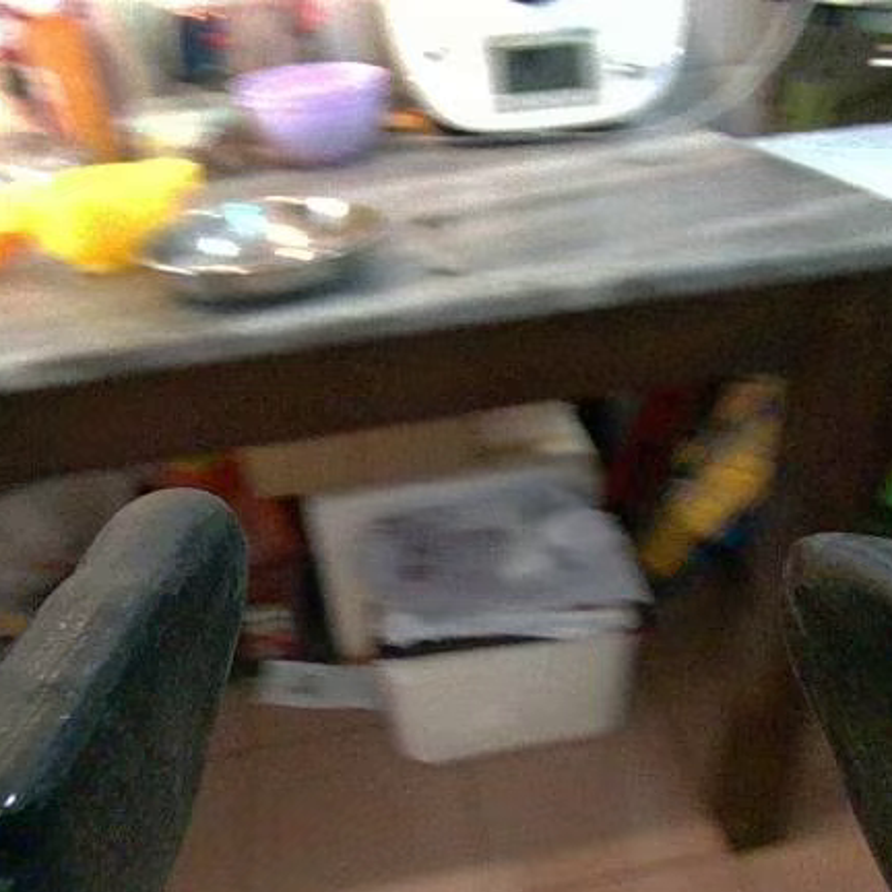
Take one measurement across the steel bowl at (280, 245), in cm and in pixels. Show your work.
Physical size: about 14.9 cm
Edge pixels: (143, 260), (381, 235)
Size in the image = sqrt((381 - 143)^2 + (260 - 235)^2) = 239 px
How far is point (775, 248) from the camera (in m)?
0.530
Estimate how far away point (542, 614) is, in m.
0.924
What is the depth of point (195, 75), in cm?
94.8
